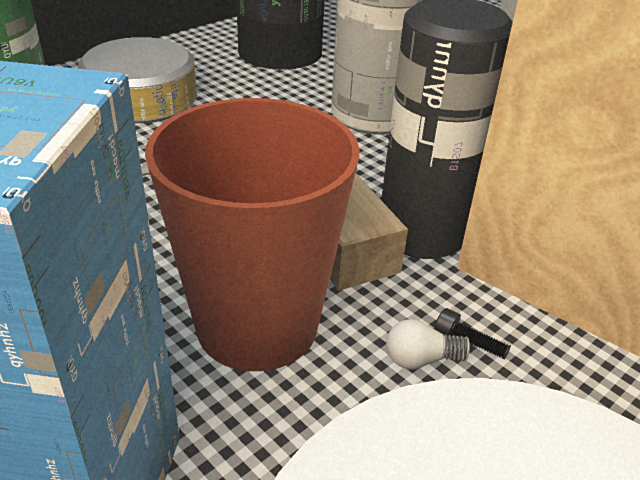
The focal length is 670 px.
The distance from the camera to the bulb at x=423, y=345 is 0.30 m.
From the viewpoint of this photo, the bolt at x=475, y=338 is 0.32 m away.
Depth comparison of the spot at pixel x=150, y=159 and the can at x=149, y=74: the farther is the can at x=149, y=74.
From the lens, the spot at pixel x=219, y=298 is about 0.28 m away.
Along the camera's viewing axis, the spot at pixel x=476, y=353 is 0.33 m out.
